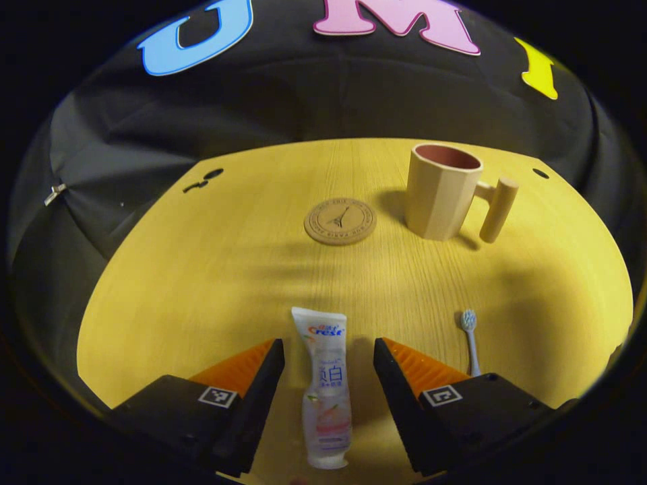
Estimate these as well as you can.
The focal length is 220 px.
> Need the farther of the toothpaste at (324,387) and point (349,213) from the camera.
When the toothpaste at (324,387) and point (349,213) are compared by camera distance, the farther is point (349,213).
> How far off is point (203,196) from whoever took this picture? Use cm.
From the viewpoint of this photo, point (203,196) is 38.0 centimeters away.
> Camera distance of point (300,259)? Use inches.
Along the camera's viewing axis, point (300,259) is 9.4 inches out.
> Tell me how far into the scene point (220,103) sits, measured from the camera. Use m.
Point (220,103) is at a depth of 0.365 meters.
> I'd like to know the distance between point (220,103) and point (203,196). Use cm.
Going straight from point (220,103) to point (203,196) covers 26.9 centimeters.
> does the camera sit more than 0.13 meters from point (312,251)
Yes
